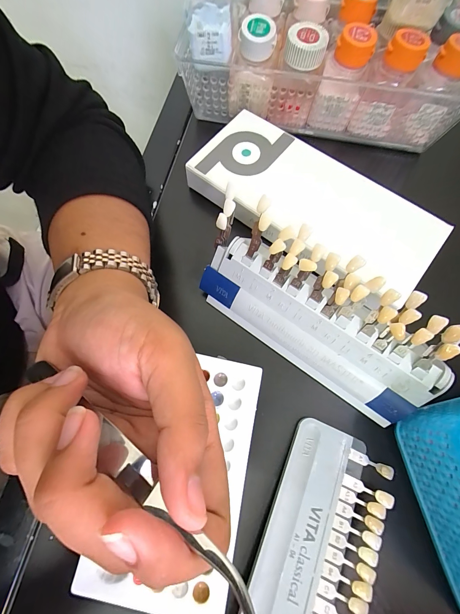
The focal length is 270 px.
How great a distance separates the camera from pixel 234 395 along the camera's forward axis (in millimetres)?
194

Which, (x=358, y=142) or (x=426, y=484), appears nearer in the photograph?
(x=426, y=484)

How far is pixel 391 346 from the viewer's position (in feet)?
0.56

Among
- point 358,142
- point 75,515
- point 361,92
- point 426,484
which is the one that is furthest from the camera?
point 358,142

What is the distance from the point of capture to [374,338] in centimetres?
17.2

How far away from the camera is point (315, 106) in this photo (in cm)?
24.7

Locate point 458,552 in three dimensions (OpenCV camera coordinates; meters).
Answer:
(0.132, 0.141, 0.153)

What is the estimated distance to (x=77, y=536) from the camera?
6.9 cm

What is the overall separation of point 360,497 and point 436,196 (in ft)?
0.96

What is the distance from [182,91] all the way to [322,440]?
1.103ft

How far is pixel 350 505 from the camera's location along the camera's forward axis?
175mm

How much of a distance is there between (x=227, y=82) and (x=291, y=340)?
23.6 cm

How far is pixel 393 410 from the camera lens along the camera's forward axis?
0.18 meters

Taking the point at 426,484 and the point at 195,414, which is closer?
the point at 195,414

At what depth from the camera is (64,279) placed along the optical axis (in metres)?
0.14

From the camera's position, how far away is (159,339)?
0.10 m

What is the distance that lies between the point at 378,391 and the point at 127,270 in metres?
0.18

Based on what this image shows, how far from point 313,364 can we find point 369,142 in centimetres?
23.7

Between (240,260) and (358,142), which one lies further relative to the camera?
(358,142)

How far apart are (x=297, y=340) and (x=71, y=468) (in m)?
0.16

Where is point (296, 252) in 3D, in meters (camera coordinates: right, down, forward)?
(0.043, -0.035, 0.172)

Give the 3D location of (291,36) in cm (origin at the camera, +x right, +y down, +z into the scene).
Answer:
(5.2, -23.1, 22.7)

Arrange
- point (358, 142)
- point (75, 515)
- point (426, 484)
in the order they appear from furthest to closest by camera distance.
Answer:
point (358, 142), point (426, 484), point (75, 515)
